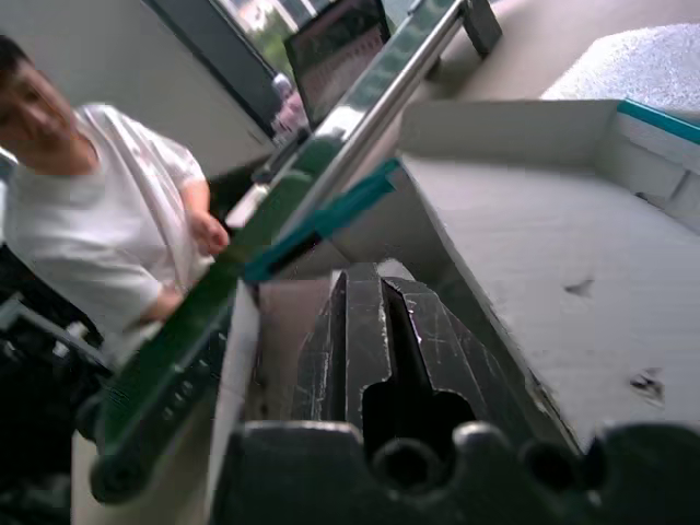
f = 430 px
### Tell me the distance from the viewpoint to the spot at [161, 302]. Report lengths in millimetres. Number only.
905

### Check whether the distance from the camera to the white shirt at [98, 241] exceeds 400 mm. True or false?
True.

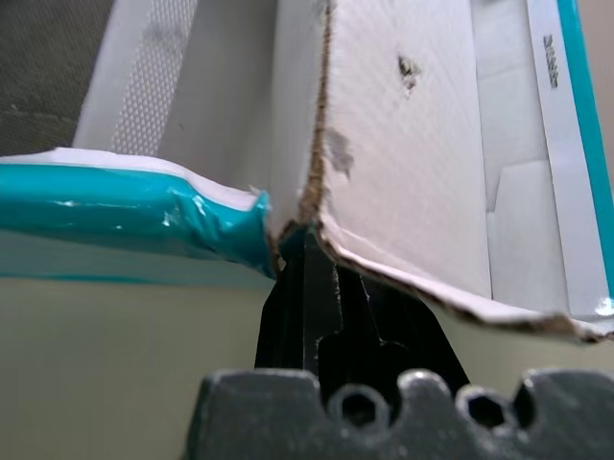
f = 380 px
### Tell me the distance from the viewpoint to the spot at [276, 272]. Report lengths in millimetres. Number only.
75

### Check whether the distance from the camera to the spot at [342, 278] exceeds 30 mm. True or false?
True.

